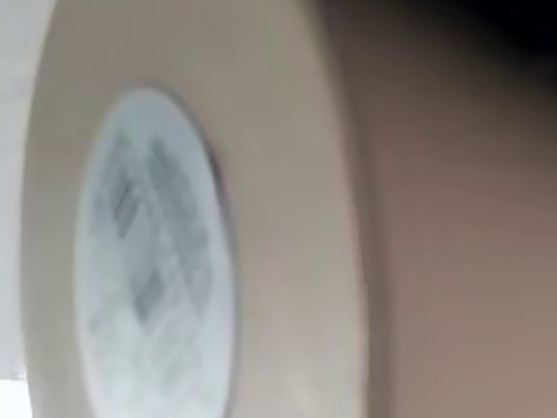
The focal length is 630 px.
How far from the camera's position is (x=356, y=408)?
0.05 meters

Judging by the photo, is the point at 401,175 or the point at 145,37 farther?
the point at 145,37

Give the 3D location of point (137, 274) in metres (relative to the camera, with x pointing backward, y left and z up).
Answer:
(-0.074, 0.016, -0.008)

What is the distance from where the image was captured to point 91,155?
0.272 feet

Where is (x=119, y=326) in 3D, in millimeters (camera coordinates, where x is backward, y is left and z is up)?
(-77, 19, -14)

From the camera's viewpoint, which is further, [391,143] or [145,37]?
[145,37]

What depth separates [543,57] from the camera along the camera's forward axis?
6.8cm

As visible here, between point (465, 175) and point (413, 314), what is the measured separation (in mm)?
14

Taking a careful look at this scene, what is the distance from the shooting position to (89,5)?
8.4 cm

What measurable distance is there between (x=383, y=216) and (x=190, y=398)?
1.22 inches

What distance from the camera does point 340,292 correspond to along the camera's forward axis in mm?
51

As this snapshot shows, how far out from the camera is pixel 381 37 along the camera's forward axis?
2.26 inches

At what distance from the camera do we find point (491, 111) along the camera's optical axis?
0.198 feet

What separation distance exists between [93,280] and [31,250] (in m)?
0.02

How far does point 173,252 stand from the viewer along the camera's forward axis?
6.9 centimetres

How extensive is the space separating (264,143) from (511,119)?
0.02 meters
